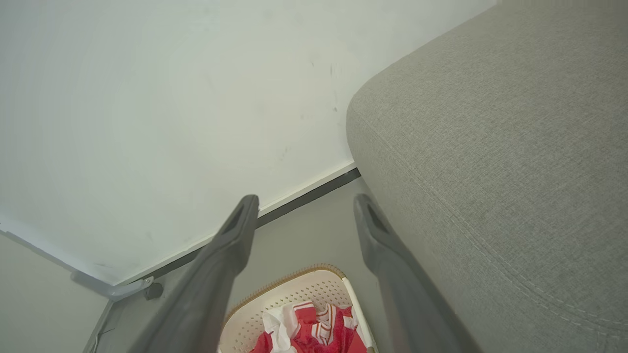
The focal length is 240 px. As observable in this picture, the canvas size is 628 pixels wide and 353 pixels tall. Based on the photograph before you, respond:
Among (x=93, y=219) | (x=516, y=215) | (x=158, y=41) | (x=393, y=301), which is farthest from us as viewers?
(x=93, y=219)

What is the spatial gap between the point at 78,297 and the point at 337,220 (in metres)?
0.933

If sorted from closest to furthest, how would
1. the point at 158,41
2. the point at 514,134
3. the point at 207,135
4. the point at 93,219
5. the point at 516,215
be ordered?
the point at 516,215, the point at 514,134, the point at 158,41, the point at 207,135, the point at 93,219

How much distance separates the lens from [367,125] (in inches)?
15.90

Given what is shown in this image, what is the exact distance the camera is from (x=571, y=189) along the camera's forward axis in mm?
169

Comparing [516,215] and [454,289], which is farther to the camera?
[454,289]

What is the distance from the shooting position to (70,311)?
0.736m

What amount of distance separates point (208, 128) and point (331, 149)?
1.149 ft

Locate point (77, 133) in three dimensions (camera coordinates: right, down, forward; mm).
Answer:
(-631, -160, 601)

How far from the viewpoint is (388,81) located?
16.46 inches

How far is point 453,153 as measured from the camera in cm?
25.3

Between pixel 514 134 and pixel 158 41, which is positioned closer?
pixel 514 134

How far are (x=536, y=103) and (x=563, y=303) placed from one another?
0.607ft

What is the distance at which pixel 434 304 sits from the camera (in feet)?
0.202

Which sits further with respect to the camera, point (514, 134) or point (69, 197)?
point (69, 197)

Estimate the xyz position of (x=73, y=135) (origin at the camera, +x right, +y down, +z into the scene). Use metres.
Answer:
(-0.645, -0.156, 0.602)

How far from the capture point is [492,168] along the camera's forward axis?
217mm

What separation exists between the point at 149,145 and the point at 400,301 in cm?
77.3

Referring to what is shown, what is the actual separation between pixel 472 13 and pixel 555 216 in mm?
626

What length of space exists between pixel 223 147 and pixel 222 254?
65.5cm

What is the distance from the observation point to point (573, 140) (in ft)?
0.610

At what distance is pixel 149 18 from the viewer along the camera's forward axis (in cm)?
48.6

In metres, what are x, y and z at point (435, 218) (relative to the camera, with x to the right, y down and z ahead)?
(0.128, 0.026, 0.253)
